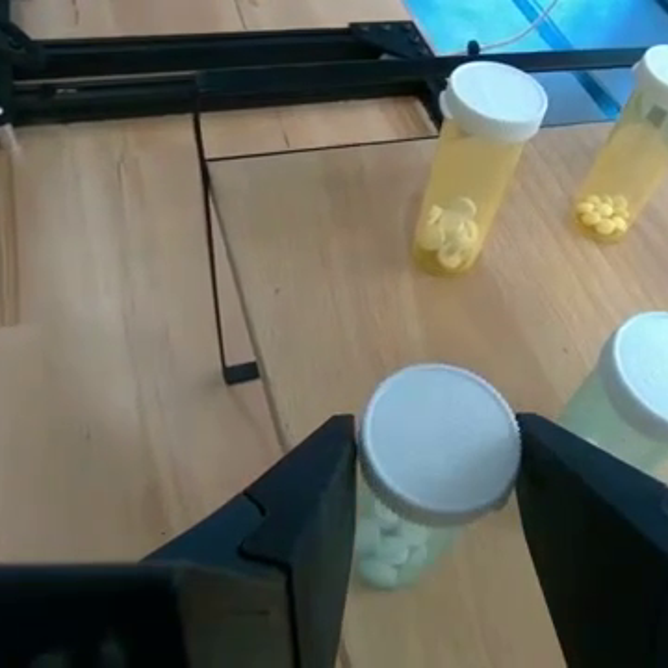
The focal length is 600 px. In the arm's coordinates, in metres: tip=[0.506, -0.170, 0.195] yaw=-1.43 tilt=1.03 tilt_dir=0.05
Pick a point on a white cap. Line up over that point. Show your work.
White cap: pixel (438, 433)
Spot straight below the gripper: (445, 436)
Offset right in the image: about -0.004 m
Offset up in the image: about -0.005 m
Image right, in the arm's axes = (cos(yaw), sin(yaw)) = (cos(-1.43), sin(-1.43)) = (0.140, -0.990)
Image up, in the arm's axes = (-sin(yaw), cos(yaw)) = (0.990, 0.140)
Move = offset right * image right + offset up * image up = -0.004 * (0.140, -0.990) + (-0.005) * (0.990, 0.140) = (-0.006, 0.003) m
New position = tip + move = (0.506, -0.170) + (-0.006, 0.003) = (0.500, -0.167) m
Length of the move = sqrt((-0.006)^2 + 0.003^2) = 0.007 m
Already lined up (within 0.02 m)? 0.007 < 0.02, so yes
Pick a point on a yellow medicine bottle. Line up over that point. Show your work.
Yellow medicine bottle: pixel (492, 99)
Spot straight below the gripper: (445, 436)
Offset right in the image: about 0.014 m
Offset up in the image: about 0.089 m
Image right, in the arm's axes = (cos(yaw), sin(yaw)) = (cos(-1.43), sin(-1.43)) = (0.140, -0.990)
Image up, in the arm's axes = (-sin(yaw), cos(yaw)) = (0.990, 0.140)
Move = offset right * image right + offset up * image up = 0.014 * (0.140, -0.990) + 0.089 * (0.990, 0.140) = (0.090, -0.001) m
New position = tip + move = (0.506, -0.170) + (0.090, -0.001) = (0.596, -0.171) m
Length of the move = sqrt(0.090^2 + (-0.001)^2) = 0.090 m
Already lined up (within 0.02 m)? 0.090 >= 0.02, so no
